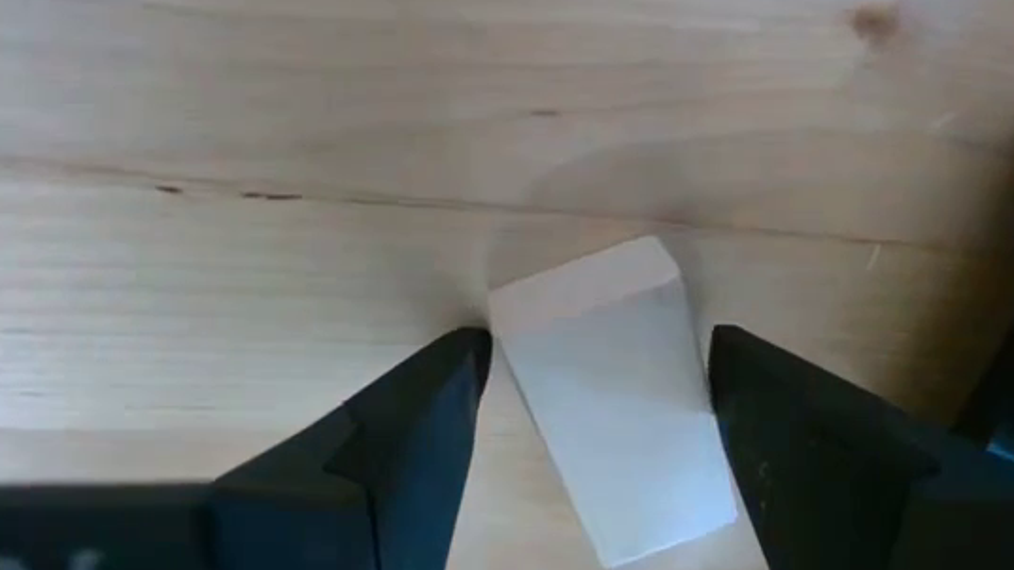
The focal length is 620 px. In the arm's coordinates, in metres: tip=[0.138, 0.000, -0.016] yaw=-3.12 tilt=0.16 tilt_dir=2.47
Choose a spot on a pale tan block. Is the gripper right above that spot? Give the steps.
Pale tan block: pixel (616, 401)
Where the gripper would land: (608, 351)
Error right in the picture: about 0.000 m
Error up in the picture: about -0.004 m
Picture right, in the arm's axes = (cos(yaw), sin(yaw)) = (cos(-3.12), sin(-3.12)) = (-1.000, -0.022)
Picture up, in the arm's axes = (-sin(yaw), cos(yaw)) = (0.022, -1.000)
Move = error right * picture right + error up * picture up = 0.000 * (-1.000, -0.022) + (-0.004) * (0.022, -1.000) = (0.000, 0.004) m
New position = tip + move = (0.138, 0.000) + (0.000, 0.004) = (0.138, 0.004) m
Length of the move = sqrt(0.000^2 + 0.004^2) = 0.004 m
Lined up (within 0.02 m)? 0.004 < 0.02, so yes
